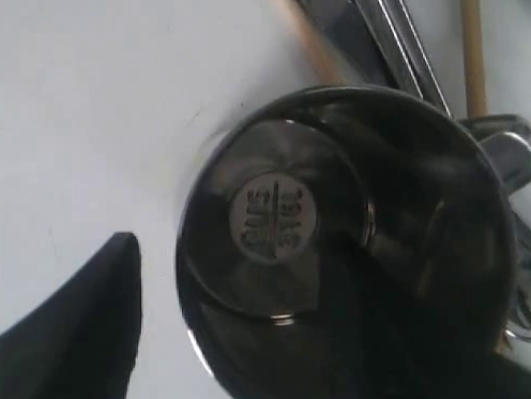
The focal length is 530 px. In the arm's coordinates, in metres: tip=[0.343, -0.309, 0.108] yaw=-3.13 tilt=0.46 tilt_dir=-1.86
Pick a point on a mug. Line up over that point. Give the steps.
Mug: pixel (273, 217)
Where the gripper would land: (199, 232)
Offset right in the image ≈ 0.028 m
Offset up in the image ≈ 0.005 m
Image right, in the arm's axes = (cos(yaw), sin(yaw)) = (cos(-3.13), sin(-3.13)) = (-1.000, -0.012)
Image up, in the arm's axes = (-sin(yaw), cos(yaw)) = (0.012, -1.000)
Move = offset right × image right + offset up × image up = 0.028 × (-1.000, -0.012) + 0.005 × (0.012, -1.000) = (-0.028, -0.005) m
New position = tip + move = (0.343, -0.309) + (-0.028, -0.005) = (0.315, -0.314) m
Distance to move = √((-0.028)² + (-0.005)²) = 0.028 m
Lined up before moving (within 0.02 m)? 0.028 ≥ 0.02, so no
